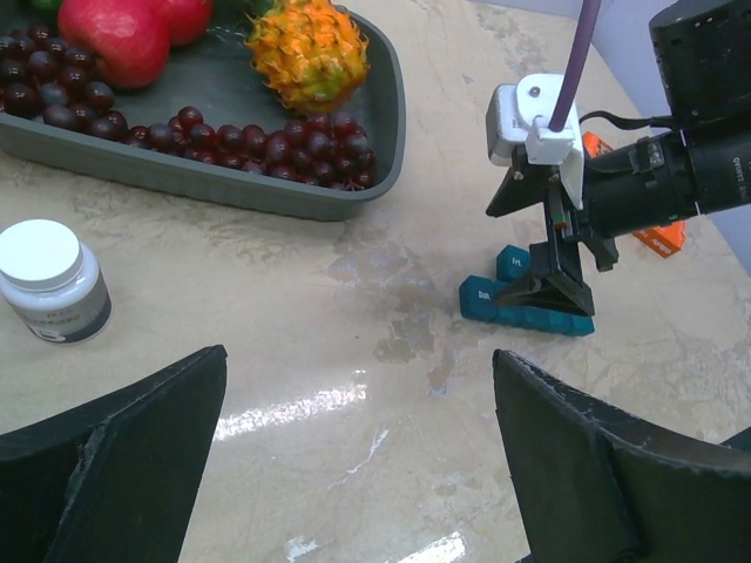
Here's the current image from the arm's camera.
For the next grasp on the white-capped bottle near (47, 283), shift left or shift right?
For the white-capped bottle near (47, 283), it's left.
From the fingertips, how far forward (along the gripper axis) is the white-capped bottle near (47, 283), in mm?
Around 83 millimetres to go.
